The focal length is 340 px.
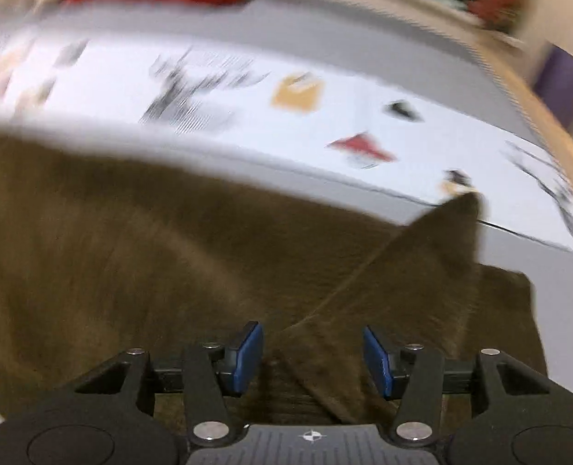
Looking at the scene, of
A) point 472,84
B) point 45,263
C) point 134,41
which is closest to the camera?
point 45,263

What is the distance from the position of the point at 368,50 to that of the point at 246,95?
435 millimetres

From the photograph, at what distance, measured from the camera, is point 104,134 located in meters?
0.357

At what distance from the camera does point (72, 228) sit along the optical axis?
23.9 centimetres

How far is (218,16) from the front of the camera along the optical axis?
75.1 centimetres

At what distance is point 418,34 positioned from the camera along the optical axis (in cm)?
103.3

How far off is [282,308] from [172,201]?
0.135 m

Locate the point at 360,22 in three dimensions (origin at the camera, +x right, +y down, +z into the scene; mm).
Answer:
(225, -690, 956)

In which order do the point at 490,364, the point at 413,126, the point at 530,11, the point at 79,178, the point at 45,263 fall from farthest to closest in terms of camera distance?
the point at 530,11, the point at 413,126, the point at 79,178, the point at 45,263, the point at 490,364

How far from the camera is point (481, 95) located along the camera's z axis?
70.8 cm

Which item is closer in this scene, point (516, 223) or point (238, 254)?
point (238, 254)

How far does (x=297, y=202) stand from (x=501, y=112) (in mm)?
665

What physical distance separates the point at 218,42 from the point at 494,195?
56.4cm

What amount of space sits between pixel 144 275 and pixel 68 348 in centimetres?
7.6

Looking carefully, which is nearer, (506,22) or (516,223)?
(516,223)

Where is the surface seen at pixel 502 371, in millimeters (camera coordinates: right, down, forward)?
(58, 37, 74)

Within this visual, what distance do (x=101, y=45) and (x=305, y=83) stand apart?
0.427m

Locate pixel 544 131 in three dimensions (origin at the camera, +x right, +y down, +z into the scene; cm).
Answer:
(61.5, -26.0, 63.8)

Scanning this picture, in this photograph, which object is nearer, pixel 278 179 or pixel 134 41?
pixel 278 179

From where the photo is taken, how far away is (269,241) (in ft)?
0.862

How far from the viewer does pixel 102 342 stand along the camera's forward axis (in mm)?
193

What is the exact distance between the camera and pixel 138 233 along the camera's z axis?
250 mm

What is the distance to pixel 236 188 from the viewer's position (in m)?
0.296
